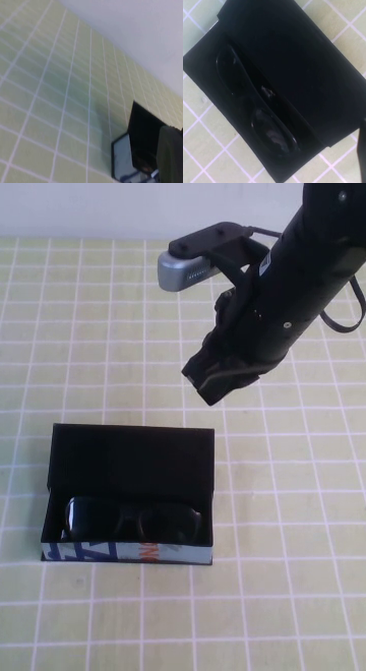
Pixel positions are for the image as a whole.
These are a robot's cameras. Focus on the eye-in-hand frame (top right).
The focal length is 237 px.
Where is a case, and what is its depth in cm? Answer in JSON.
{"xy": [319, 73], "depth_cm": 22.0}
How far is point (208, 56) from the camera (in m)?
0.253
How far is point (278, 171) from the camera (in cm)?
24.6
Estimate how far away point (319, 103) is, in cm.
22.5
